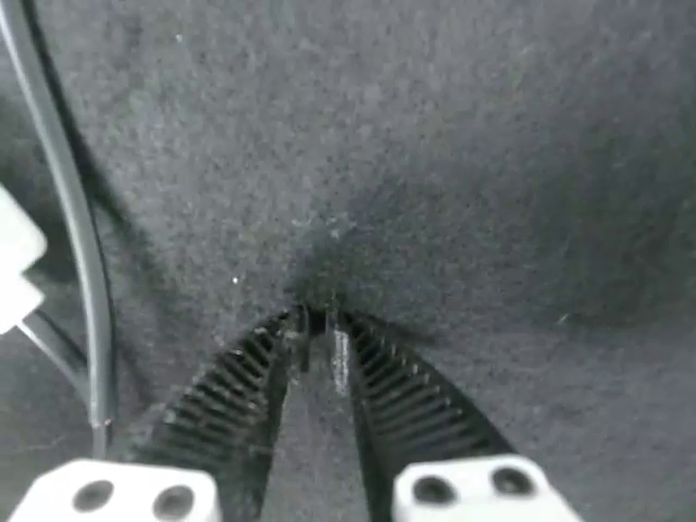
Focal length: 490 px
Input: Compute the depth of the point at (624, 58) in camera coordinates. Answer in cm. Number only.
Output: 8.5
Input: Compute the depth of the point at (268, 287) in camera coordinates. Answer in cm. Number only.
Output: 11.2
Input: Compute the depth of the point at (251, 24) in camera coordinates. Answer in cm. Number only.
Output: 8.6
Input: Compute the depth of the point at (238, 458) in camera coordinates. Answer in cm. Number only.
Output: 8.2
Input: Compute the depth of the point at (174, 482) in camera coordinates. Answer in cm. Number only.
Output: 7.1
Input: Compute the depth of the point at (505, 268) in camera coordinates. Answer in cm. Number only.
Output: 10.7
